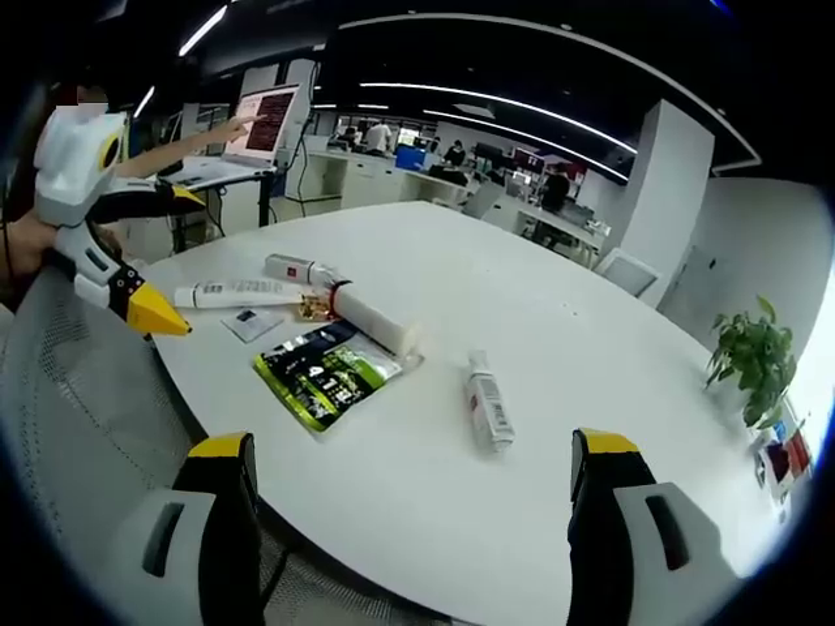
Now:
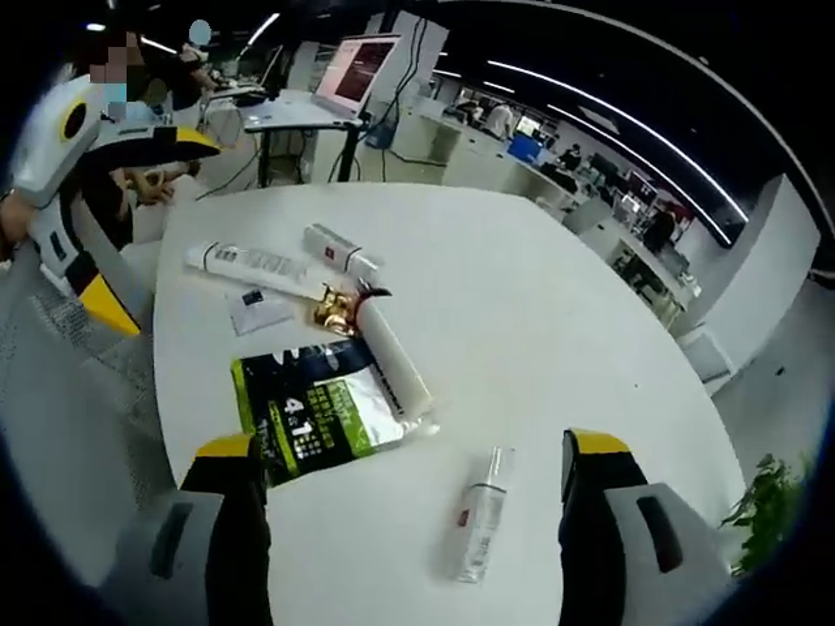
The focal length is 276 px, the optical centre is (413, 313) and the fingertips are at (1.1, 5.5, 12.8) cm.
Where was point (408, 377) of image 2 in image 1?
[390, 326]
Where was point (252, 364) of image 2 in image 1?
[270, 356]
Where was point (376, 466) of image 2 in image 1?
[392, 391]
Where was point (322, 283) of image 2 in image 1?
[297, 292]
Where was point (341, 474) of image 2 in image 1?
[370, 402]
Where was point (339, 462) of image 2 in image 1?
[366, 395]
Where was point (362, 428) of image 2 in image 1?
[372, 370]
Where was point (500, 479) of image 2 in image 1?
[483, 368]
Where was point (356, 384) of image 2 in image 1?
[354, 345]
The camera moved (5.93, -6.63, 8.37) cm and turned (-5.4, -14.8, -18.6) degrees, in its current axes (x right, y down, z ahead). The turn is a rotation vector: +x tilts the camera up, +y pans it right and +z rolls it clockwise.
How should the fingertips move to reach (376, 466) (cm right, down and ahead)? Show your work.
Same point in image 1: (392, 391)
Lens distortion: too large to triangulate
Estimated depth ≈ 19.6 cm
Right of the camera ≈ -3.0 cm
Down from the camera ≈ 12.3 cm
Offset = (right, down, depth) - fingertips = (-3.0, 12.3, 19.6) - (1.1, 5.5, 12.8) = (-4.1, 6.8, 6.8) cm
Between the fingers? no
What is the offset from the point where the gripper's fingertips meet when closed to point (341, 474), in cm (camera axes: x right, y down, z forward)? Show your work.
Same point in image 1: (370, 402)
Lens distortion: too large to triangulate
Estimated depth ≈ 18.2 cm
Right of the camera ≈ -5.6 cm
Down from the camera ≈ 12.4 cm
Offset = (right, down, depth) - fingertips = (-5.6, 12.4, 18.2) - (1.1, 5.5, 12.8) = (-6.7, 6.9, 5.4) cm
Between the fingers? no
